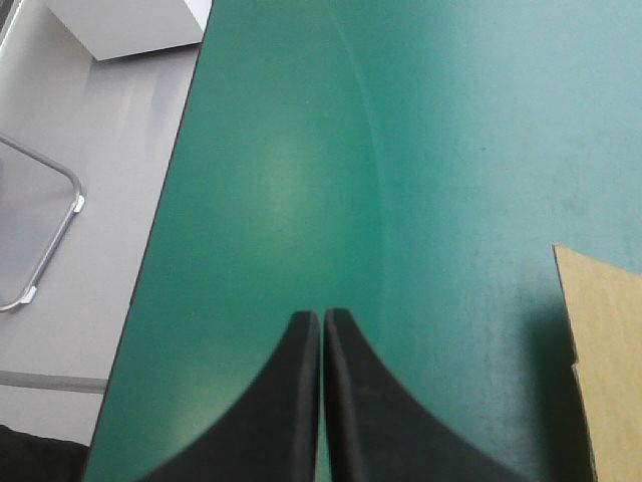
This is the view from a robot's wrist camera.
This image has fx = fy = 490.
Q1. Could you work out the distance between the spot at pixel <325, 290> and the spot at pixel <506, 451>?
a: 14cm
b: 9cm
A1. a

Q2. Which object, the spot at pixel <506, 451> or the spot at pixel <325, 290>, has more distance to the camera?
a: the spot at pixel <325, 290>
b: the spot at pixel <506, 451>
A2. a

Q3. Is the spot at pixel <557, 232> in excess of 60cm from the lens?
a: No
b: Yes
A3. a

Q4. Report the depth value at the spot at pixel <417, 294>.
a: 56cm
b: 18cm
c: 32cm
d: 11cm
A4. c

